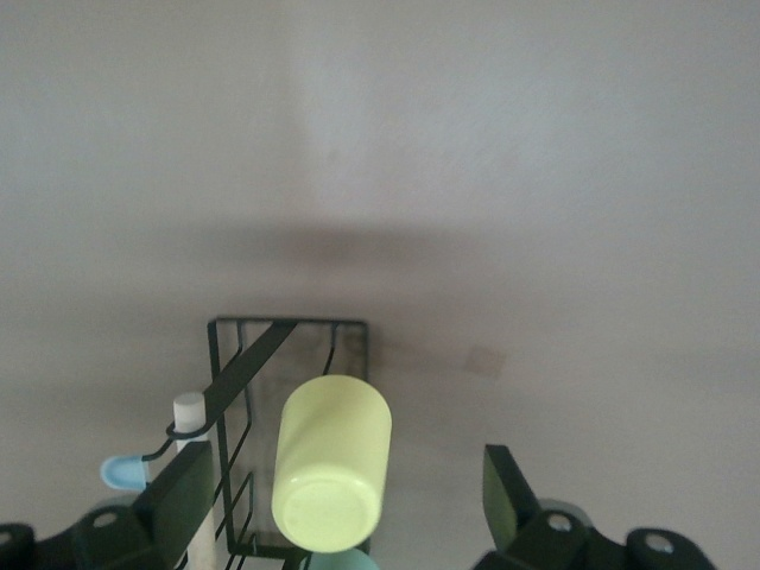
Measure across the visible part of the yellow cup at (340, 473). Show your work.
Real span ~ 5.8 cm
Edges: (275, 467), (386, 478)
Span in pixels = sqrt((386 - 275)**2 + (478 - 467)**2) = 112 px
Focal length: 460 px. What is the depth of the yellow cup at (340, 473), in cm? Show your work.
Distance from the camera = focal length * real span / span in pixels = 460 * 5.8 / 112 = 23.8 cm
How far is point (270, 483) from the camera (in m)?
0.414
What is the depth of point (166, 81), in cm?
34.2
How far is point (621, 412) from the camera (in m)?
0.372
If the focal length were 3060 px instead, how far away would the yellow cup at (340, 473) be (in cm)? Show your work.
Distance from the camera = focal length * real span / span in pixels = 3060 * 5.8 / 112 = 158.5 cm
